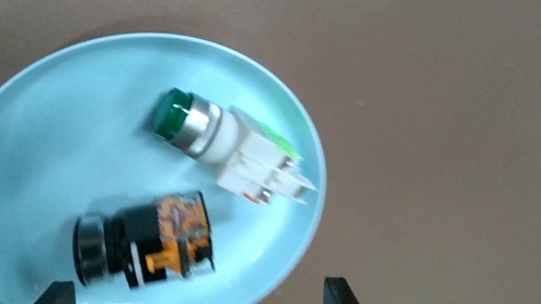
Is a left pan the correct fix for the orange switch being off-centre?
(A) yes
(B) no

A

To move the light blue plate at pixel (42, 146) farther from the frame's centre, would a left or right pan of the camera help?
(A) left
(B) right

B

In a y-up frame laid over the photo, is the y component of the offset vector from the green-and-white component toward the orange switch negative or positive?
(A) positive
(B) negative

B

